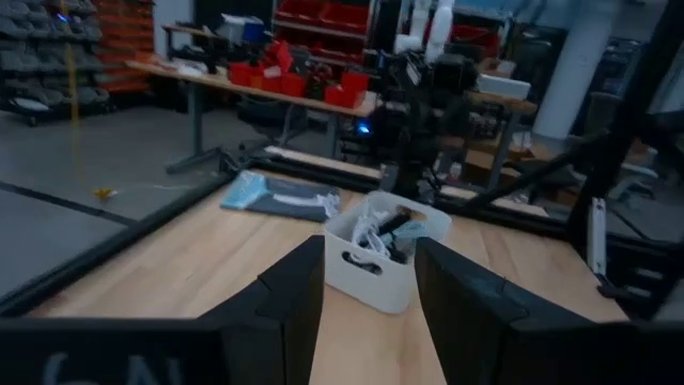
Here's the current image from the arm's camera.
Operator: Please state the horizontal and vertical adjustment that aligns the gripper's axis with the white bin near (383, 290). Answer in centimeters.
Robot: The gripper should go 3.7 centimeters right and 20.3 centimeters down.
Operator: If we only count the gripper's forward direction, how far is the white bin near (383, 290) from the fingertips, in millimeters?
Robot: 270 millimeters in the pointing direction.
